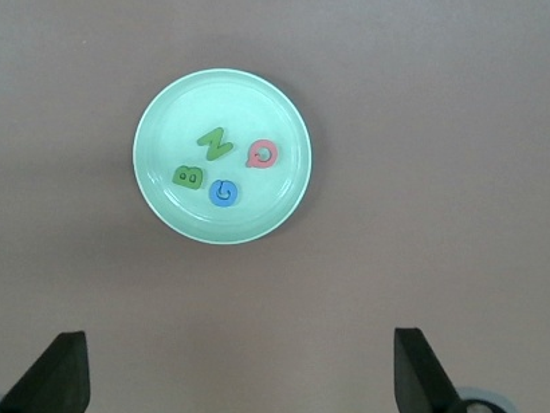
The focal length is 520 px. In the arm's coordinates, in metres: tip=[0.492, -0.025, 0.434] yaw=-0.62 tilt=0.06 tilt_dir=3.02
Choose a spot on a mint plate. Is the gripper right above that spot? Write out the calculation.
Mint plate: pixel (232, 102)
Going straight down, the gripper lands at: (282, 146)
Gap right in the image ≈ -0.056 m
Gap up in the image ≈ 0.051 m
Image right, in the arm's axes = (cos(yaw), sin(yaw)) = (cos(-0.62), sin(-0.62)) = (0.814, -0.581)
Image up, in the arm's axes = (-sin(yaw), cos(yaw)) = (0.581, 0.814)
Move = gap right × image right + gap up × image up = -0.056 × (0.814, -0.581) + 0.051 × (0.581, 0.814) = (-0.016, 0.074) m
Goal = tip + move = (0.492, -0.025) + (-0.016, 0.074) = (0.476, 0.049) m
Distance to move = √((-0.016)² + 0.074²) = 0.076 m
Lined up (within 0.02 m)? 0.076 ≥ 0.02, so no
